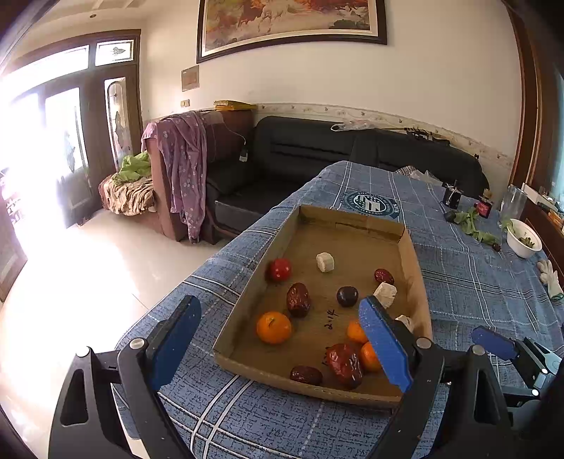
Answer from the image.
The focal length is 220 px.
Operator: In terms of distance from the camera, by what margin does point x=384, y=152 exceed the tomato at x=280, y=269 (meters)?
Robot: 0.97 metres.
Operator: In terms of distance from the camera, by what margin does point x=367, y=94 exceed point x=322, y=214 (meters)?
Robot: 0.90 metres.
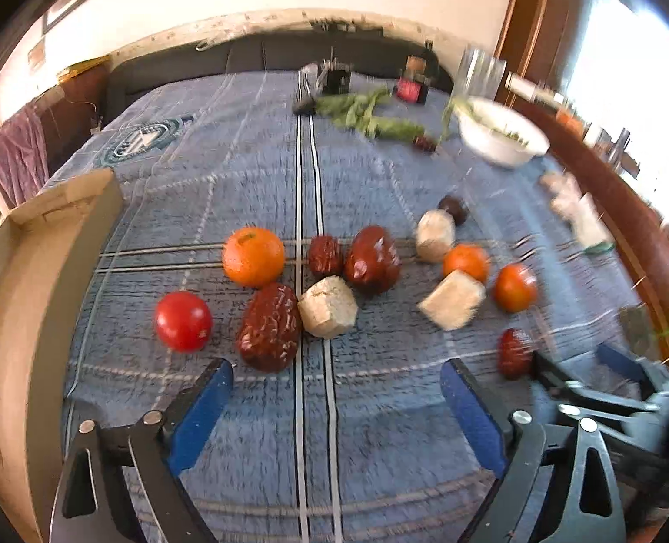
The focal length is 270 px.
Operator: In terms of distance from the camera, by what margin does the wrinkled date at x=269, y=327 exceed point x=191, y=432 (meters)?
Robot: 0.05 metres.
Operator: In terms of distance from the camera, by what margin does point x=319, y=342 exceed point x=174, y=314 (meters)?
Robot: 0.03 metres.
